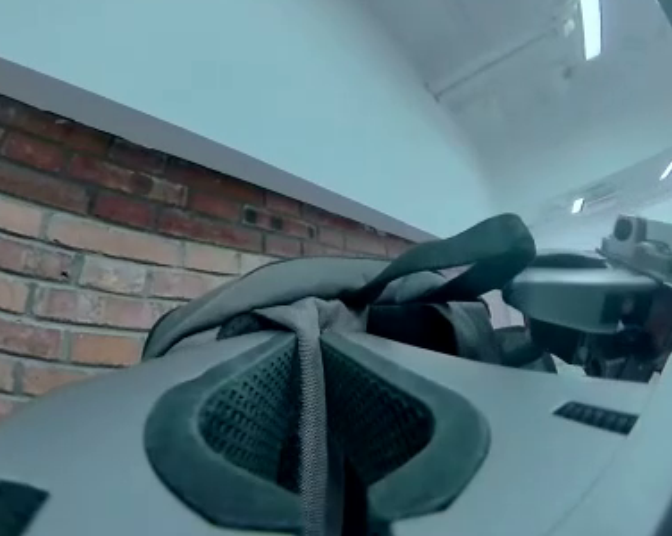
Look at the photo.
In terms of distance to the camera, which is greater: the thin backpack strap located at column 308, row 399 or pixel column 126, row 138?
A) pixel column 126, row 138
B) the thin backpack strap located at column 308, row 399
A

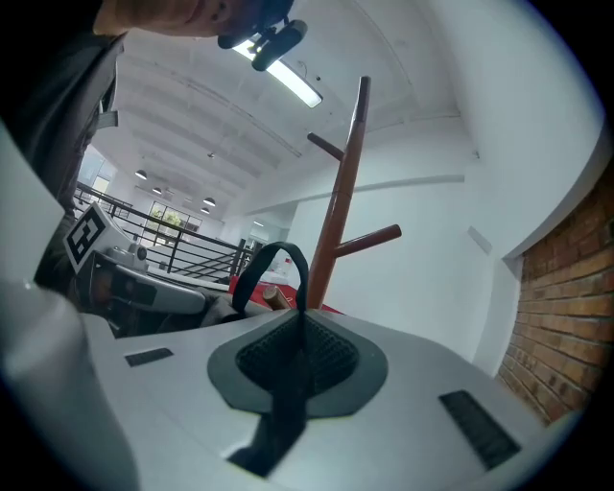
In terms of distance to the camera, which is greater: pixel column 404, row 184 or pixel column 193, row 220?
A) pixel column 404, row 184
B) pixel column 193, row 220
B

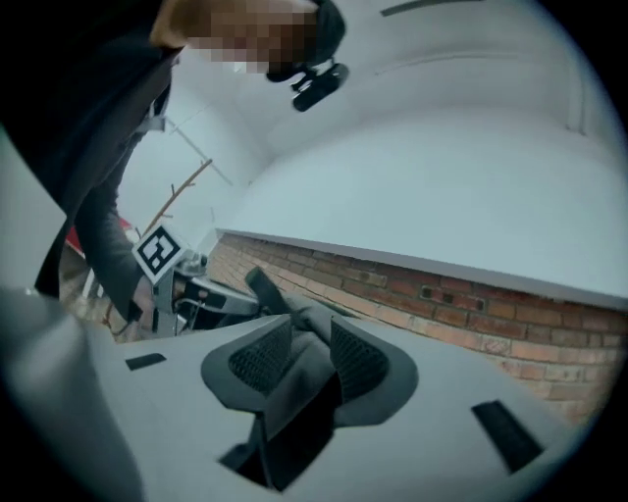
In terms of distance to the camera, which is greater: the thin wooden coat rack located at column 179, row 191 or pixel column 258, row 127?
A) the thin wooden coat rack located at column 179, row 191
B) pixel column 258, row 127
B

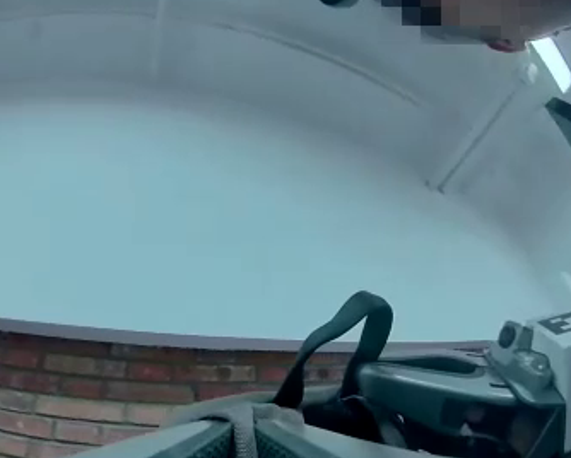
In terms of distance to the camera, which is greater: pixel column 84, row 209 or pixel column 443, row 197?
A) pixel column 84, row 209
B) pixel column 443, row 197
B

